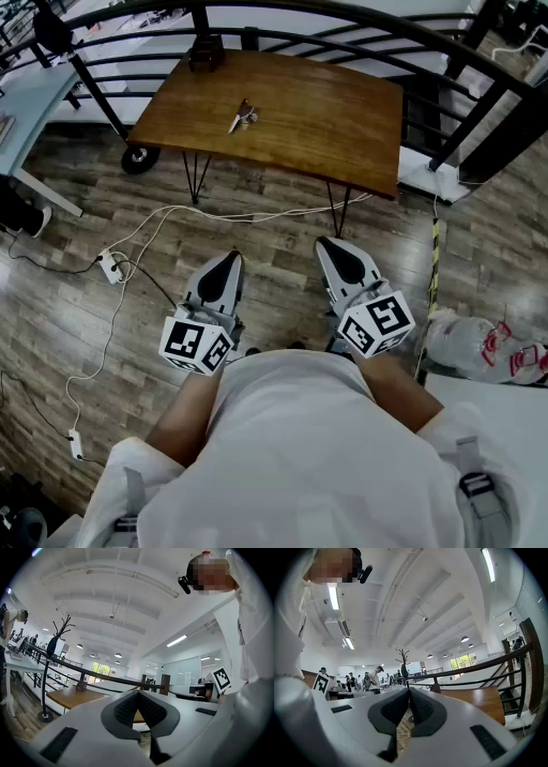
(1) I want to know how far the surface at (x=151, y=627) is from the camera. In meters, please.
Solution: 3.08 meters
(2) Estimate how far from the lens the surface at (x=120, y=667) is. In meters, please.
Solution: 7.52 meters
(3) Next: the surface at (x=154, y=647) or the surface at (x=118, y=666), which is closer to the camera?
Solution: the surface at (x=154, y=647)
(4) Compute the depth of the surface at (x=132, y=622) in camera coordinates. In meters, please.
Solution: 3.26 meters
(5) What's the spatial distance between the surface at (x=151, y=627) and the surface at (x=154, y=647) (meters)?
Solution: 1.44 meters
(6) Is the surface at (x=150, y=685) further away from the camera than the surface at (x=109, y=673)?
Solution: no
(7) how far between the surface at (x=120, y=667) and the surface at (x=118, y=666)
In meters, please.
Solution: 0.35 meters
